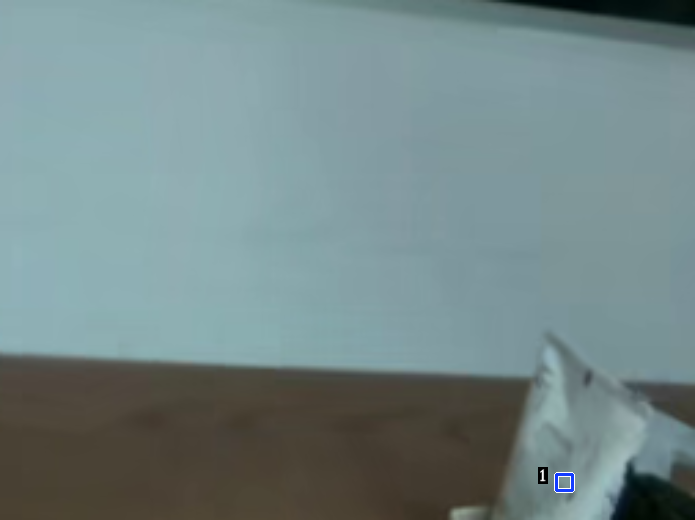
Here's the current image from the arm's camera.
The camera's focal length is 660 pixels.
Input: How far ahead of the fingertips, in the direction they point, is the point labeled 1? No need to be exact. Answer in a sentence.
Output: The approach-axis offset between the TCP and the point labeled 1 is 167 millimeters.
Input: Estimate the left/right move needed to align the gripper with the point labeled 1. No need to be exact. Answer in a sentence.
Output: Relative to the jaws, the side-to-side position of the point labeled 1 is 133 millimeters to the right.
